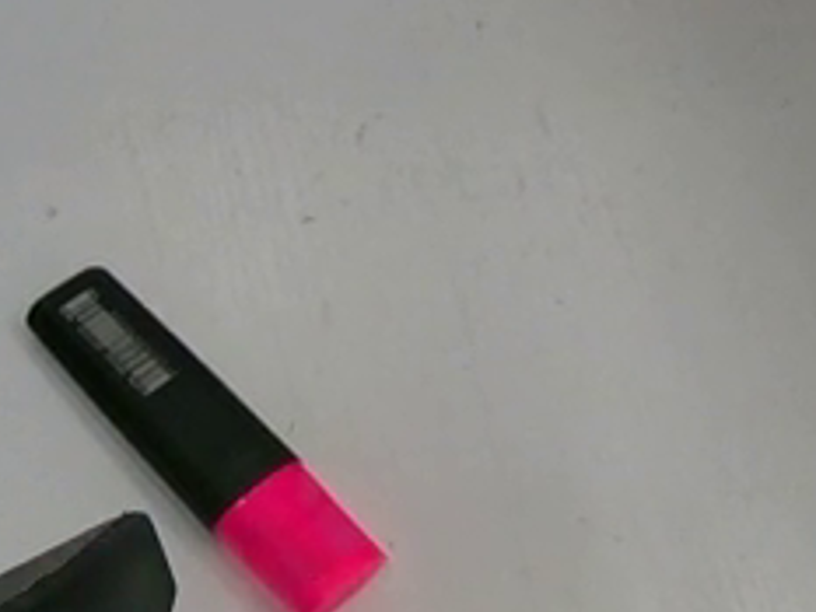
Taking its longest dimension, the pink-capped black highlighter measures about 10.6 centimeters.
Seen from the camera, the pink-capped black highlighter lies at a depth of 32.6 centimeters.
A gripper closing on the pink cap needs an opening of about 3.4 centimeters.
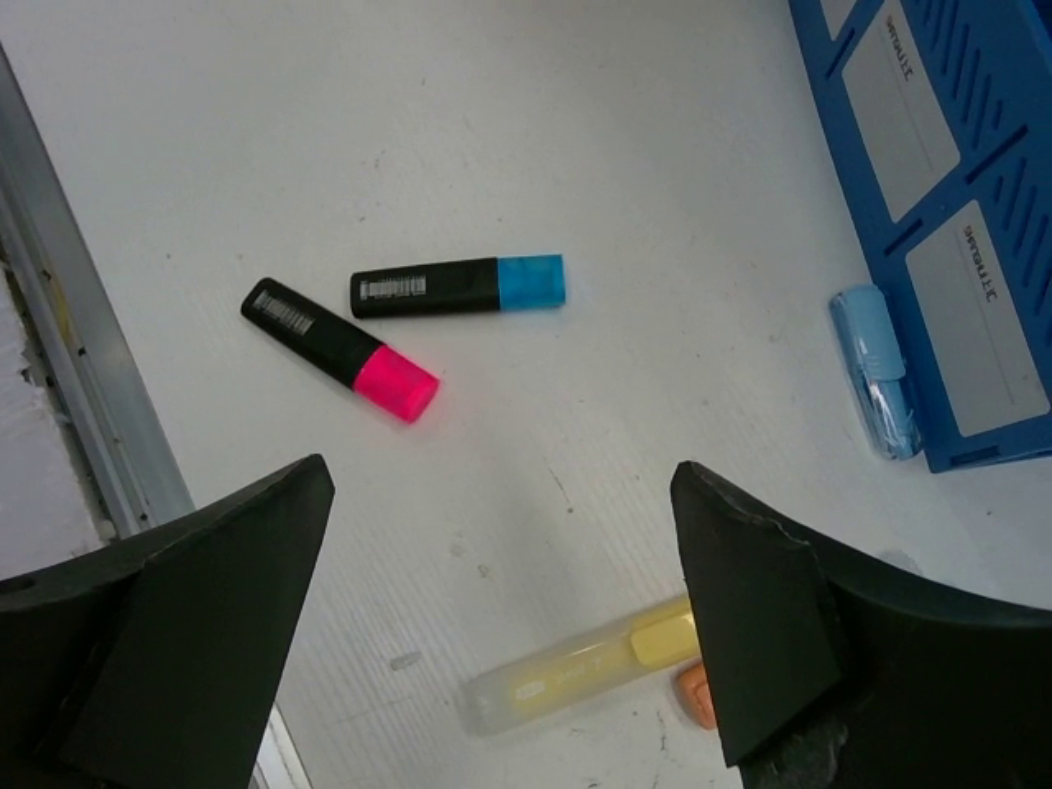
Taking its longest dimension, the blue-capped highlighter seen at 867,341 measures about 8.5 centimeters.
Seen from the camera, the pink-capped highlighter seen at 301,324 lies at a depth of 30.8 centimeters.
A gripper closing on the pink-capped highlighter seen at 301,324 needs an opening of about 2.5 centimeters.
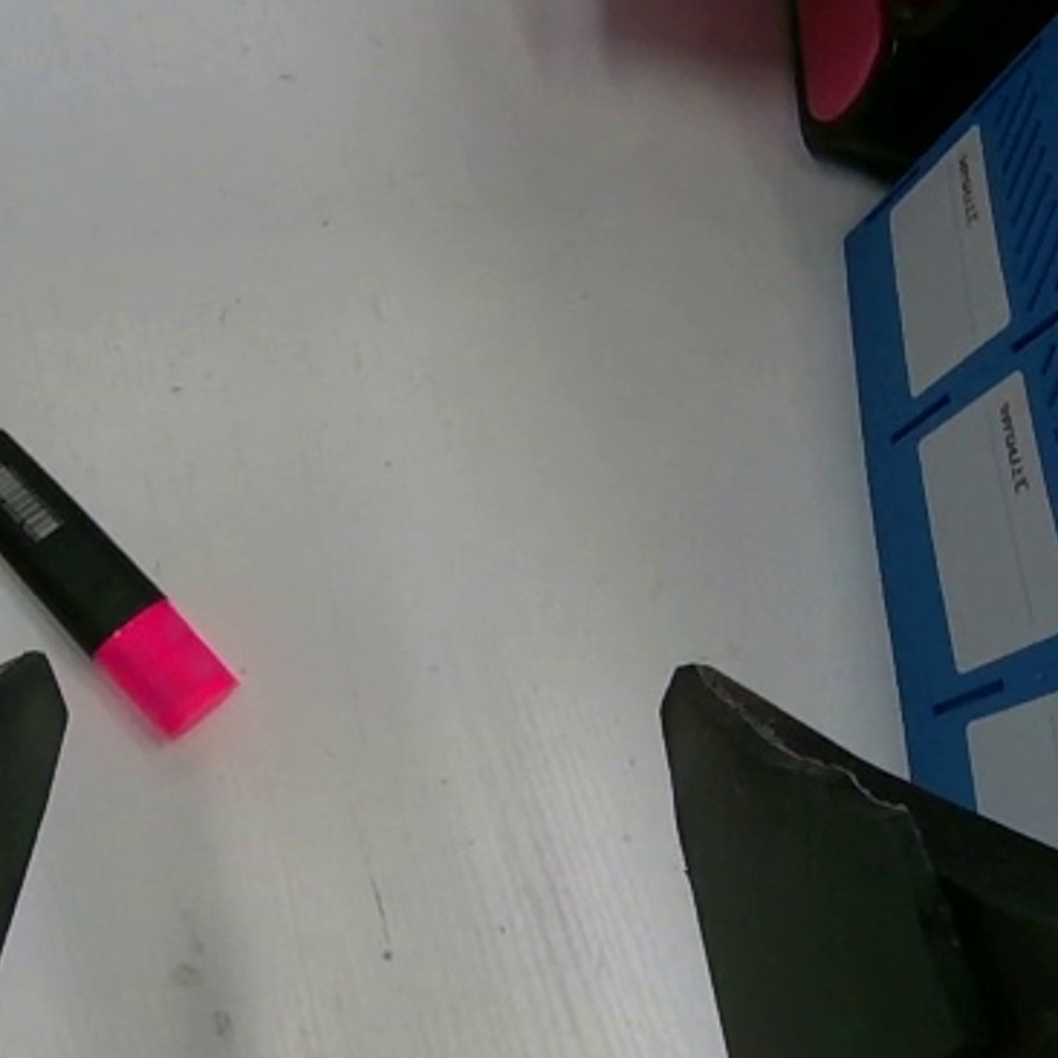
Seen from the camera, the pink cap lies at a depth of 31.1 centimeters.
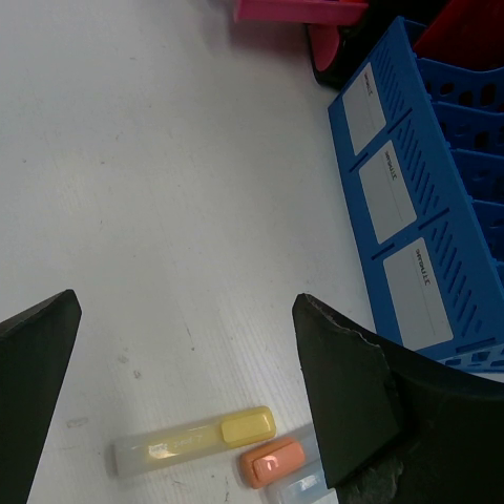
Seen from the camera, the yellow highlighter seen at 141,454 lies at a depth of 27.6 centimeters.
